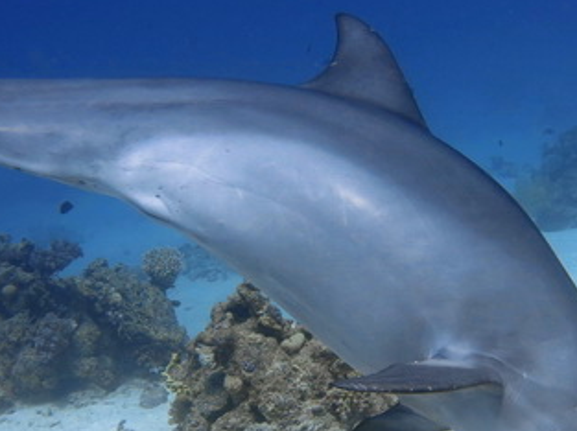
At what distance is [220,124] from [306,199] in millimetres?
562

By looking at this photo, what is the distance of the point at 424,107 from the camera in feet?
219

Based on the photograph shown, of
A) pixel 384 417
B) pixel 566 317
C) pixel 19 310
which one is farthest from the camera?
pixel 19 310

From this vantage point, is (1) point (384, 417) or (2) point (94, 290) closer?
(1) point (384, 417)

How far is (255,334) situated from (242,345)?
0.18 m

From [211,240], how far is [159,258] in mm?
11674

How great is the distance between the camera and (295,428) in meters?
6.18

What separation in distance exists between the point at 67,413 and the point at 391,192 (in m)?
9.55

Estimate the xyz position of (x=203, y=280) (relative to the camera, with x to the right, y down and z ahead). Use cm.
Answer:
(-282, 227, 2136)

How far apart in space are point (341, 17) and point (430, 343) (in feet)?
6.84

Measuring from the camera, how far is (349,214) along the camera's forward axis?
270 centimetres

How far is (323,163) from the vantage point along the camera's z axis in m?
2.79

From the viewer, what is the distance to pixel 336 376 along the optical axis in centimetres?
612

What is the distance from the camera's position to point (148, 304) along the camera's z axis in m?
12.4

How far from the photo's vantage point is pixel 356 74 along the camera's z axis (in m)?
3.45

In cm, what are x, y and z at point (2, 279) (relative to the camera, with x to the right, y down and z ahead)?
(-538, 125, 1220)

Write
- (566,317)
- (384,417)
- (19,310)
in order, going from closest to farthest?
(566,317)
(384,417)
(19,310)

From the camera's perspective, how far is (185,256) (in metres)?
24.4

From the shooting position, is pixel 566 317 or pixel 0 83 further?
pixel 0 83

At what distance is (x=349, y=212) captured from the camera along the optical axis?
2702mm

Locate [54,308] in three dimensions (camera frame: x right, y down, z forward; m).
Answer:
(-4.44, 1.82, 12.18)

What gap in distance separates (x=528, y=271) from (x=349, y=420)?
155 inches

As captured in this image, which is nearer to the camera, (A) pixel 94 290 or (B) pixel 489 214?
(B) pixel 489 214
